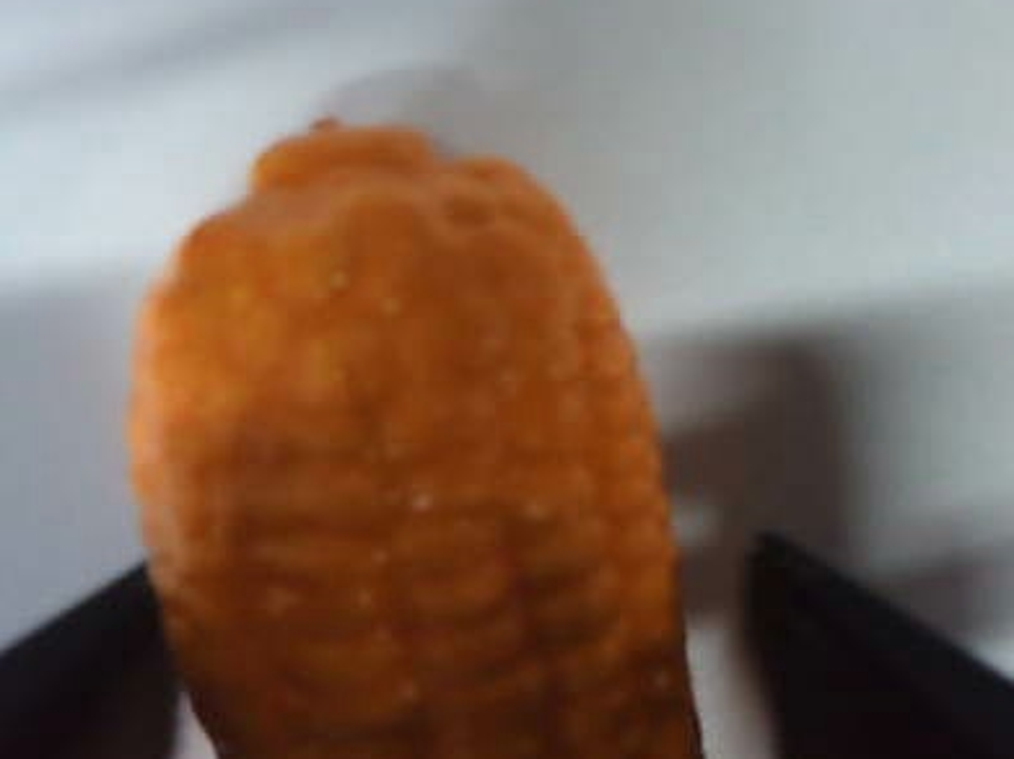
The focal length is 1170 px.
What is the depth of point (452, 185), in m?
0.106
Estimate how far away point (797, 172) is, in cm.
14.9
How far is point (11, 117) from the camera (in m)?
0.148
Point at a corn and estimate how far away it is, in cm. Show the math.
Pixel: (405, 547)
Edges: (165, 606), (671, 517)
Span in the image = √((671 − 165)² + (606 − 517)²) = 514 px
Physical span ≈ 4.6 cm
Distance = focal length × physical span / span in the image = 1170 × 4.6 / 514 = 10.5 cm
